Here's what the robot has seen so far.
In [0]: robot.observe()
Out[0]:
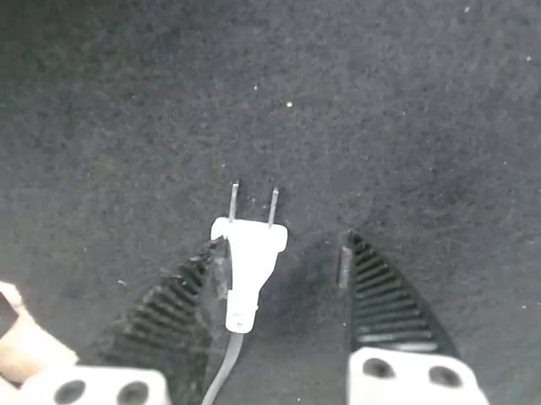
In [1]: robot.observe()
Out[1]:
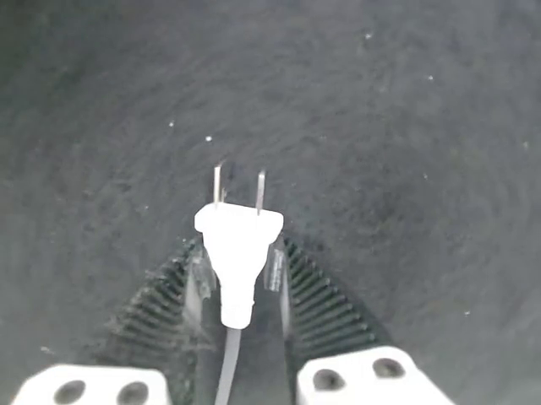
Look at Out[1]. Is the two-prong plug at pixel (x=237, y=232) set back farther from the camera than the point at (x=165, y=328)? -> yes
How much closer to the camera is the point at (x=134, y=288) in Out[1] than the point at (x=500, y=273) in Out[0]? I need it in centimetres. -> 2.1 cm
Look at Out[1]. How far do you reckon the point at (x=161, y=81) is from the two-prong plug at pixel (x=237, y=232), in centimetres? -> 4.7 cm
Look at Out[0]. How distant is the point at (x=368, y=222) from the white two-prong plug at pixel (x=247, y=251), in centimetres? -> 4.2 cm
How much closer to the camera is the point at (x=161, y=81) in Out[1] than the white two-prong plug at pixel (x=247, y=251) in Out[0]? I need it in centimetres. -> 2.2 cm
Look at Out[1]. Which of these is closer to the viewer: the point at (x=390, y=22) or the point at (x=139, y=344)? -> the point at (x=139, y=344)
